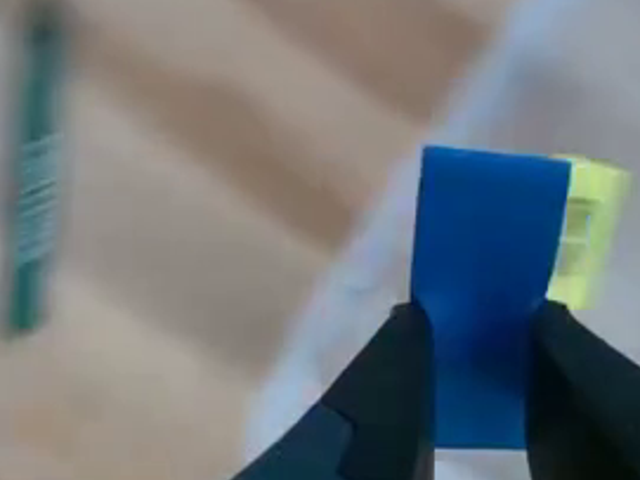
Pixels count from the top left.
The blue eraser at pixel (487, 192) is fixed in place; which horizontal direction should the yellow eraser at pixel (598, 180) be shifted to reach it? left
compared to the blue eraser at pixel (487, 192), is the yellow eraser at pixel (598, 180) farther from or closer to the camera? farther
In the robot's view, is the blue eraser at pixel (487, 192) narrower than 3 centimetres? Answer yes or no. yes
